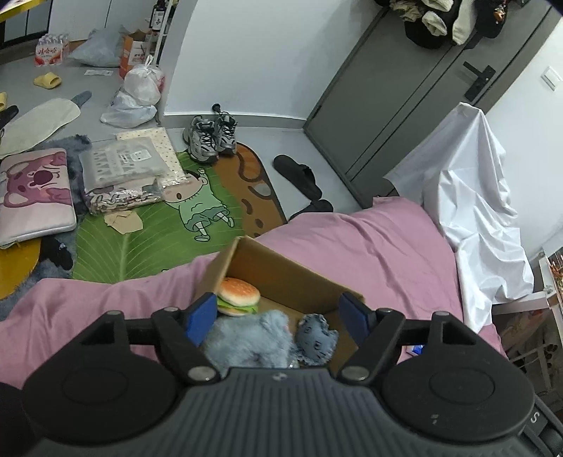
Query: Check whether the distance from the camera to point 292,266 is below 200 mm. Write 1 for yes and 0 for no.
Result: 0
Query: Checking: how far is point 137,118 from point 214,264, in mm?
Result: 1023 mm
Query: Tell me the distance from the viewpoint to point 292,280. Answer in mm.
Result: 274 mm
Query: Camera-wise, point 214,264 or point 95,70, which is closer?
Result: Point 214,264
